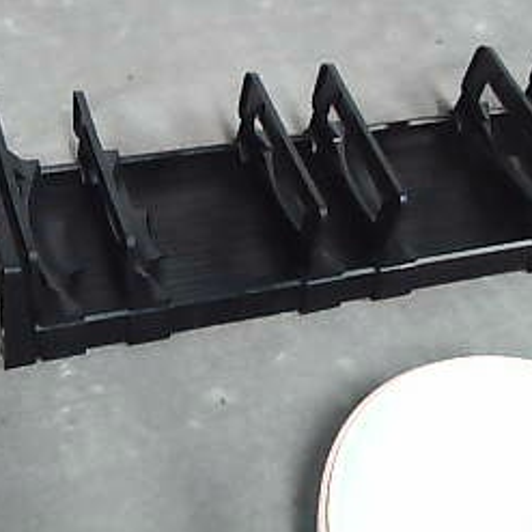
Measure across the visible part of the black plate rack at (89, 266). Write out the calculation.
Actual size ≈ 13.1 cm
Opposite edges: (330, 66), (372, 295)
Size in pixels = √((372 − 330)² + (295 − 66)²) = 233 px
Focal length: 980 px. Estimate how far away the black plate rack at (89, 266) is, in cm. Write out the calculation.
Distance = focal length × actual size ÷ size in pixels = 980 × 13.1 ÷ 233 = 55.1 cm
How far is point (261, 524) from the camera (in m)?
0.457
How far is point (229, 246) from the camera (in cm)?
54.4
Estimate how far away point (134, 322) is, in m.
0.496
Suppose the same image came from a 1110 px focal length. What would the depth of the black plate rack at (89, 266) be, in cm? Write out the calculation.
Distance = focal length × actual size ÷ size in pixels = 1110 × 13.1 ÷ 233 = 62.4 cm
